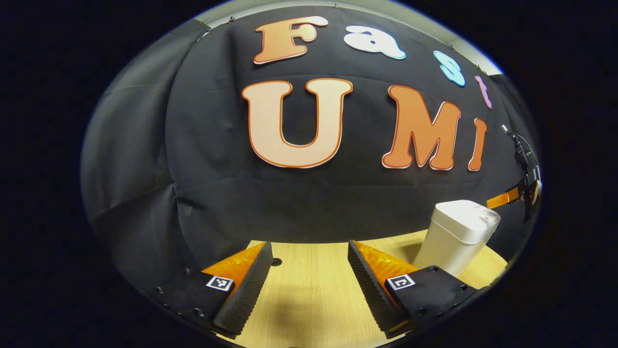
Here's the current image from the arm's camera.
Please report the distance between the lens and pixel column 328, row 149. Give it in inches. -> 16.3 inches
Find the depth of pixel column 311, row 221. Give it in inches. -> 20.8 inches
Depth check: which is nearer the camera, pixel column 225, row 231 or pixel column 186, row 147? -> pixel column 186, row 147
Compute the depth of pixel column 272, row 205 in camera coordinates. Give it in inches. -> 19.5 inches
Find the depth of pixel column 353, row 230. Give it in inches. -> 21.6 inches
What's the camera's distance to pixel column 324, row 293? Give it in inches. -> 14.6 inches
